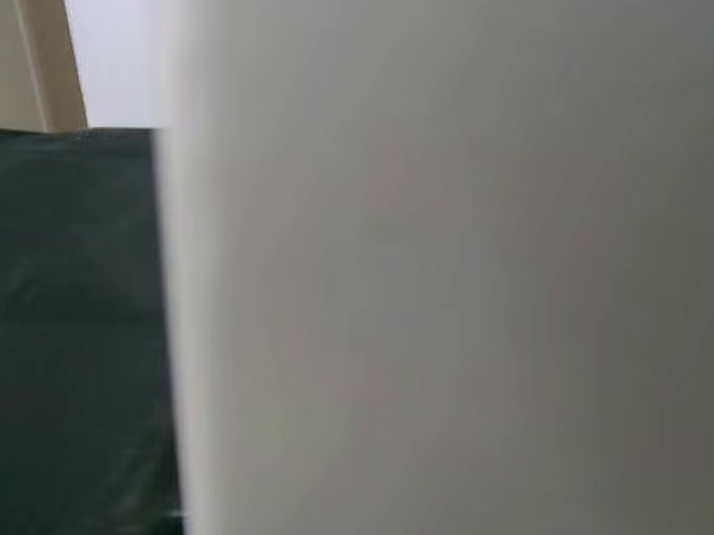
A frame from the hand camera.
The distance between the camera and pixel [642, 277] comes out to eight centimetres.
Of pixel [513, 278] and pixel [292, 0], the more distant from the viewpoint is pixel [513, 278].
When pixel [467, 324] and pixel [357, 124] are compared by distance to the camera, the closer is pixel [357, 124].
The z-distance from the camera to pixel [529, 364] is eight centimetres.
By my estimate, pixel [423, 80] is eight centimetres from the camera.
The Euclidean distance from pixel [292, 0] to pixel [513, 278] measures seven centimetres.
